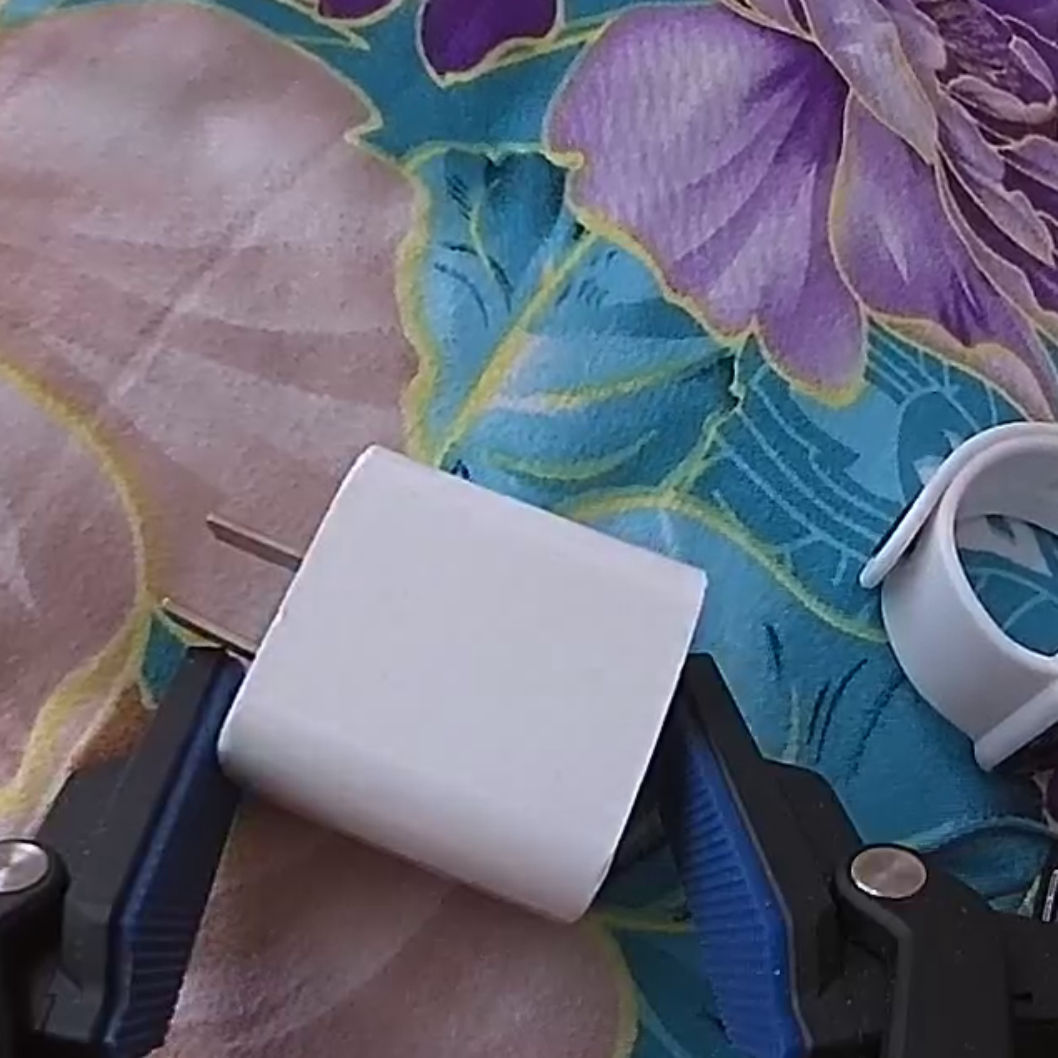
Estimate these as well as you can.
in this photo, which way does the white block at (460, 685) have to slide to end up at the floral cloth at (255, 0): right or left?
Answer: Left
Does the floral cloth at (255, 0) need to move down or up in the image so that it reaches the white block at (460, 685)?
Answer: Down
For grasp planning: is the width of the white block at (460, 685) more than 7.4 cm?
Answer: No
